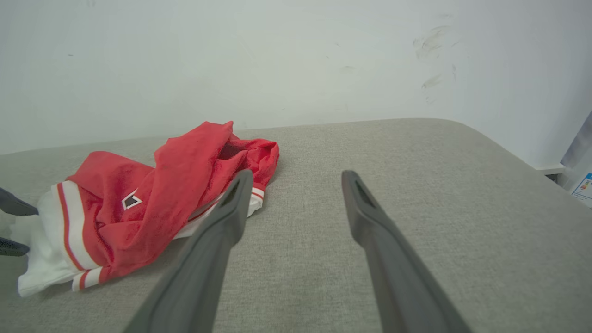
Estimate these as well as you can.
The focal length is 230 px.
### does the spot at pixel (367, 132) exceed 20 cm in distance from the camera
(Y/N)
Y

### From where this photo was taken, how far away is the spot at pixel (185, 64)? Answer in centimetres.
roughly 52.3 cm

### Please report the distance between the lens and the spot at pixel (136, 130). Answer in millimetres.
roughly 609 mm

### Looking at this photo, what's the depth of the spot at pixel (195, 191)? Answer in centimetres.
roughly 20.2 cm

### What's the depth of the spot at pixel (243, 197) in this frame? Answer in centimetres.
roughly 9.2 cm

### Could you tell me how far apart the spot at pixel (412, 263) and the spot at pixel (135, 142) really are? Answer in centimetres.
roughly 49.9 cm

